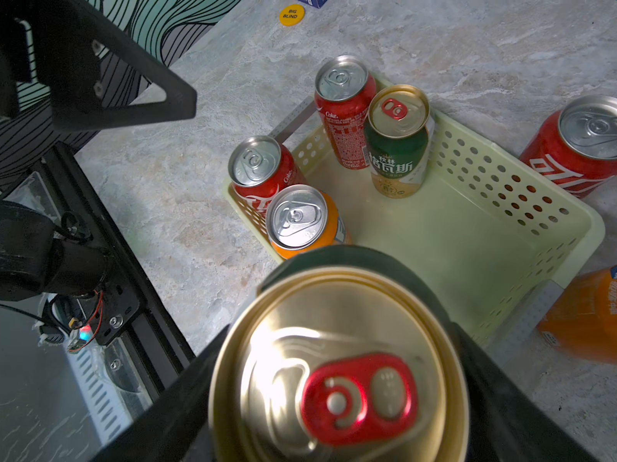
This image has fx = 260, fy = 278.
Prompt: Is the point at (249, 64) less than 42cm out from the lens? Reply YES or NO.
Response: NO

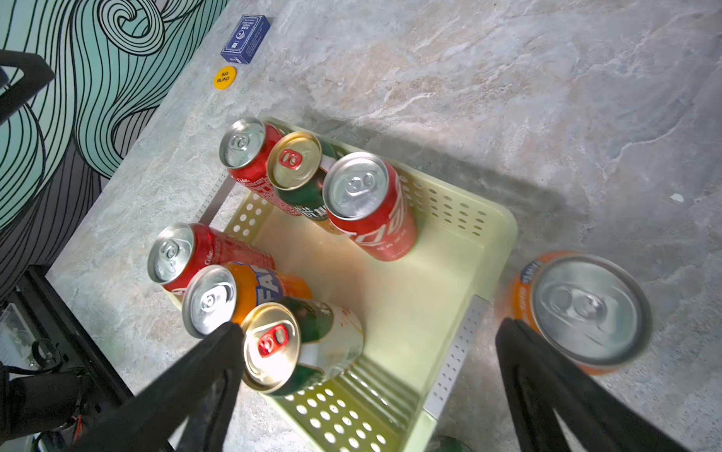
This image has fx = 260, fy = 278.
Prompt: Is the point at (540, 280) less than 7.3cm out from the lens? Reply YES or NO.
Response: NO

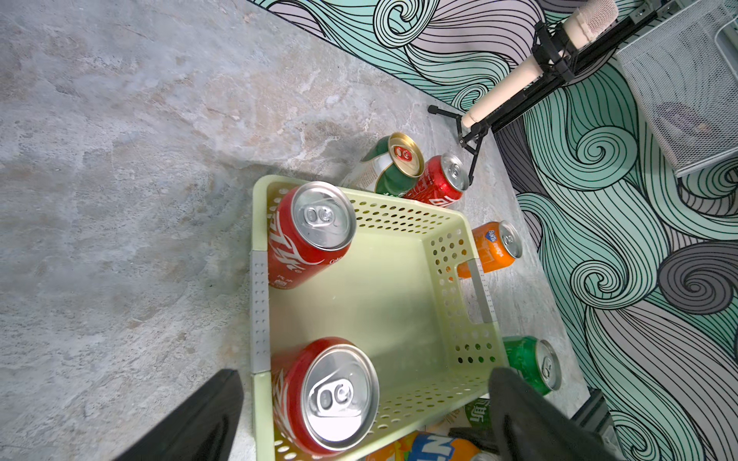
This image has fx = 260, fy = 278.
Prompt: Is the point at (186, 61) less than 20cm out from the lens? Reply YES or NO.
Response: NO

